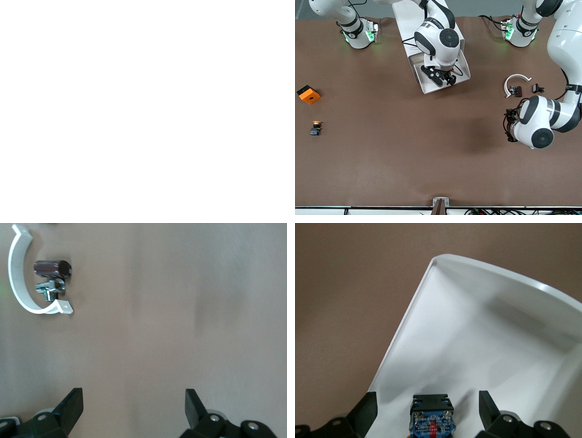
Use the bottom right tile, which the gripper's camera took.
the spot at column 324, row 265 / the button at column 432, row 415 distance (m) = 0.276
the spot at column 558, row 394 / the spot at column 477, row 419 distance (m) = 0.087
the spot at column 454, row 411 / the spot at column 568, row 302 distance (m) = 0.131
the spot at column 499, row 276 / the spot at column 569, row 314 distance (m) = 0.057
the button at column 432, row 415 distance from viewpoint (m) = 0.135
